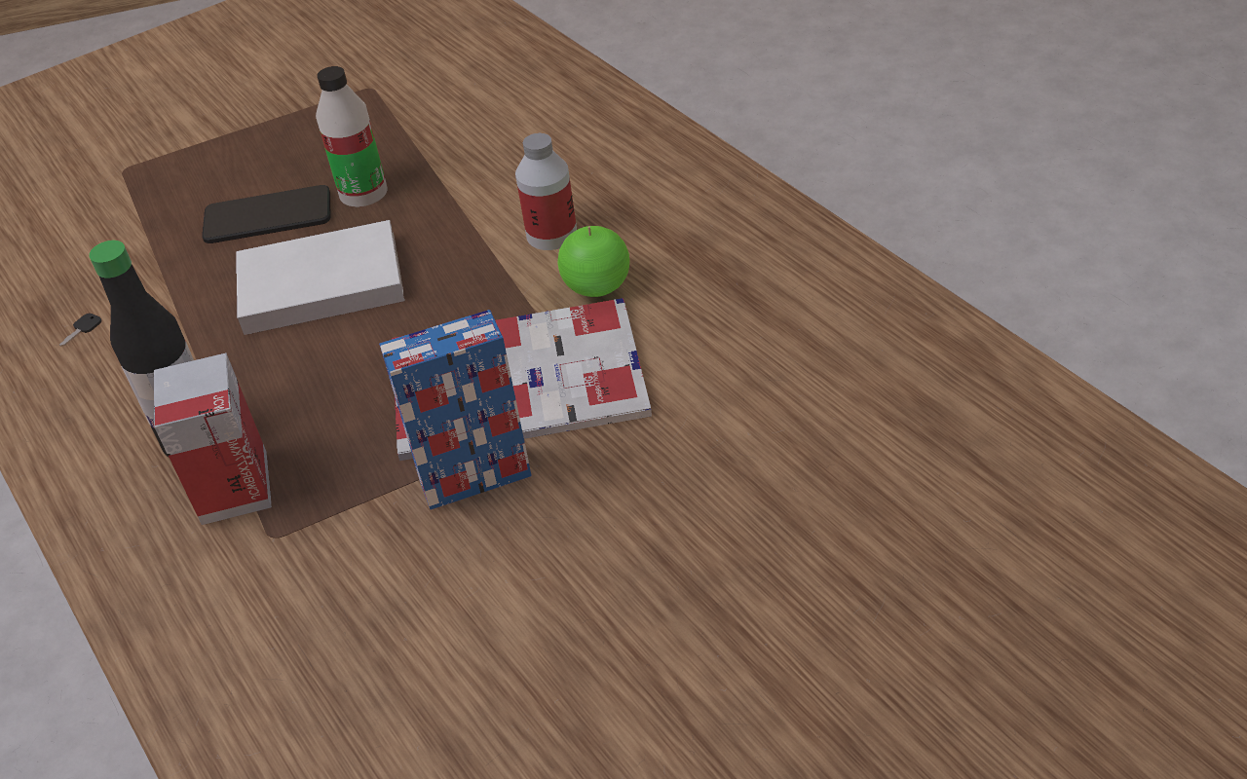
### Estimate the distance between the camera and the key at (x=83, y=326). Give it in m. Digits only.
1.42

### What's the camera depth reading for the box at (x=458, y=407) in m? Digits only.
1.13

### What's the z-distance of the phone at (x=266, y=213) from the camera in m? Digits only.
1.53

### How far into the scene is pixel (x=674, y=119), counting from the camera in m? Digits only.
1.61

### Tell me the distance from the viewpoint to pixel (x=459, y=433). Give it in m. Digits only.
1.15

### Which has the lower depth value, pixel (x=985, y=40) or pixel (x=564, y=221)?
pixel (x=564, y=221)

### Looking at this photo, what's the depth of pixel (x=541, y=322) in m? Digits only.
1.35

